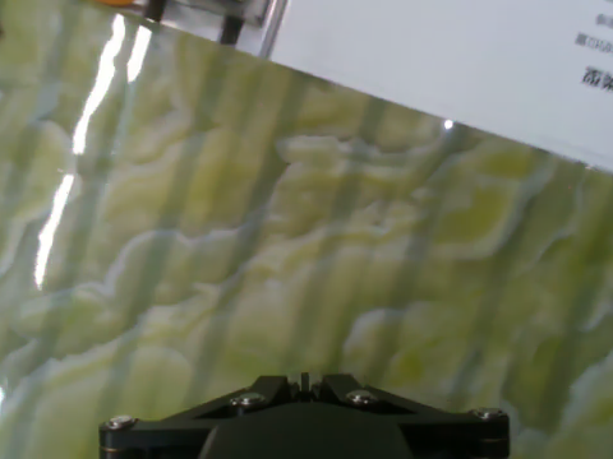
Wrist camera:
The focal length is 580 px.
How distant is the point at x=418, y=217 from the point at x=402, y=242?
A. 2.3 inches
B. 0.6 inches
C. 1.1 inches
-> B.
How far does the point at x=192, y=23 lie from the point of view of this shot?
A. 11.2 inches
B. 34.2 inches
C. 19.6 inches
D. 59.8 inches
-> A.
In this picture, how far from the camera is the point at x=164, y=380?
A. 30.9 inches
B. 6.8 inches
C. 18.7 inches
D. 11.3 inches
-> D.
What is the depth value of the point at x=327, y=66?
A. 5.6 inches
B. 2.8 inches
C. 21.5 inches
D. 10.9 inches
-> D.
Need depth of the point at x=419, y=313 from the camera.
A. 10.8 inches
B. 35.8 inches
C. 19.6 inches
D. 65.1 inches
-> A.
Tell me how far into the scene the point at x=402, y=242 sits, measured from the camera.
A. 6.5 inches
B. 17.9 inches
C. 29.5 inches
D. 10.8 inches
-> D.
